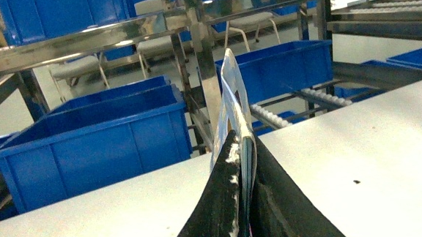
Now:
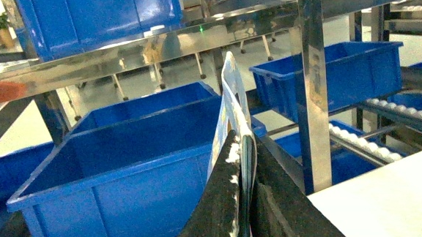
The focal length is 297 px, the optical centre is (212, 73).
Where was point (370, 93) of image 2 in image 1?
[303, 83]
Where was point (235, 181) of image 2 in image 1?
on the gripper
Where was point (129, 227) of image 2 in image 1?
[79, 177]
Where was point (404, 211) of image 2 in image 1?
hidden
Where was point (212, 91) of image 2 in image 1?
[168, 81]
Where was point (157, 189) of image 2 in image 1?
[100, 147]
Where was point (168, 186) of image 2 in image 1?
[109, 145]
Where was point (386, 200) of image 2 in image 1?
hidden
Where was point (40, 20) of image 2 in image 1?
[16, 21]
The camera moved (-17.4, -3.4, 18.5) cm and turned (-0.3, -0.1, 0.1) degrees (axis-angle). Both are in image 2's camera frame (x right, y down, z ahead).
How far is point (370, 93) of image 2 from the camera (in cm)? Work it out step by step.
In image 1: (303, 83)
Lens distortion: small
Corrected for the turn = (303, 83) rotated by (0.3, 0.1, -0.1) degrees = (304, 81)
Shift in x = 304 - 370 = -66 px
Pixels from centre = 304 - 212 = 92 px
Depth = (focal length · move right - pixels from centre · move ahead) / shift = (297 · (-17.4) - 92 · 18.5) / (-66) = (-5167.8 - 1702) / (-66) = -6869.8 / (-66) = 104.1 cm
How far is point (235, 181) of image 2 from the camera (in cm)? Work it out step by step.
In image 1: it moves with the camera, so can't triangulate
Depth ≈ 7.3 cm
